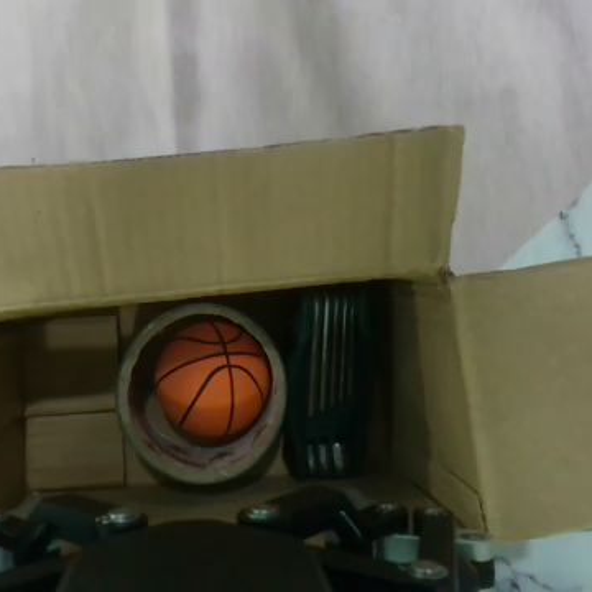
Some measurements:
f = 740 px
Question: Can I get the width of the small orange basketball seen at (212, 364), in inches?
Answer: 2.3 inches.

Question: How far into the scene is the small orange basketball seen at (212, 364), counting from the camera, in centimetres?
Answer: 36.5 centimetres.

